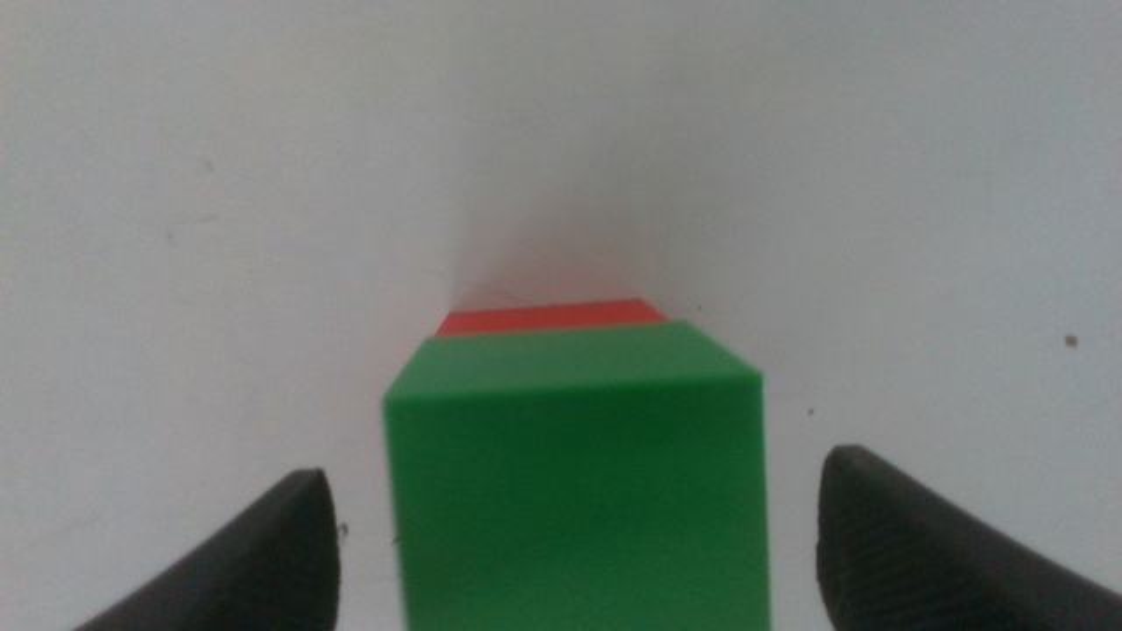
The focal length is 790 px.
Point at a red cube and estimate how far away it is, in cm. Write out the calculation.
Position in the image: (547, 316)
Opposite edges: (440, 325), (657, 309)
Apparent span = sqrt((657 - 440)^2 + (325 - 309)^2) = 218 px
Real span: about 5.2 cm
Depth = focal length * real span / apparent span = 790 * 5.2 / 218 = 18.8 cm
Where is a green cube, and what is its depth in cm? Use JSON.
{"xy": [579, 474], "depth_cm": 11.9}
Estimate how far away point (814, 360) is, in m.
0.197
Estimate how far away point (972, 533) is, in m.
0.089
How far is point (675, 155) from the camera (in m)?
0.189
